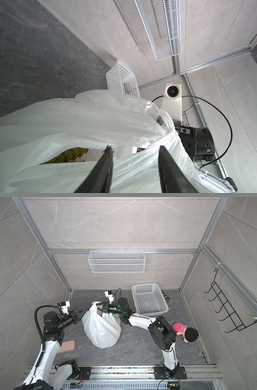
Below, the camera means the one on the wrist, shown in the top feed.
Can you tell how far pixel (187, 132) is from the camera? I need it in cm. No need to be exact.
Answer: approximately 20 centimeters
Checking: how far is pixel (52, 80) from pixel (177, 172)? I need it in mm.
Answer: approximately 384 millimeters
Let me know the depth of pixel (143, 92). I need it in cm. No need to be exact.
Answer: approximately 105 centimeters
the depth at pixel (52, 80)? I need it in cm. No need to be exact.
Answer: approximately 34 centimeters
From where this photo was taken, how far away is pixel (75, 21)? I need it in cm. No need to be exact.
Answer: approximately 46 centimeters
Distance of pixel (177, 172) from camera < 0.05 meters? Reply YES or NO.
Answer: NO
